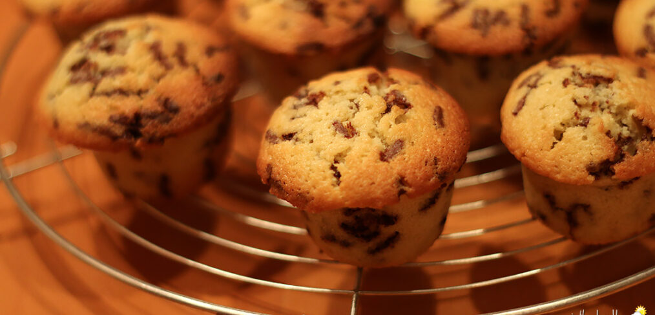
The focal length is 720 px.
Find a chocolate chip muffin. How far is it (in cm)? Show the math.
Position in the image: (367, 162)
Edge pixels: (270, 119), (449, 201)
Span in the image = sqrt((449 - 270)^2 + (201 - 119)^2) = 197 px
Actual span ≈ 6.5 cm
Distance = focal length * actual span / span in the image = 720 * 6.5 / 197 = 23.8 cm
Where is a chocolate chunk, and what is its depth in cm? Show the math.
Position in the image: (366, 222)
Edge pixels: (339, 224), (396, 220)
Span in the image = sqrt((396 - 339)^2 + (224 - 220)^2) = 57 px
Actual span ≈ 1.9 cm
Distance = focal length * actual span / span in the image = 720 * 1.9 / 57 = 24.0 cm
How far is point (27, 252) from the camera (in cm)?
29.9
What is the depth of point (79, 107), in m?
0.266
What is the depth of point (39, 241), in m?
0.303
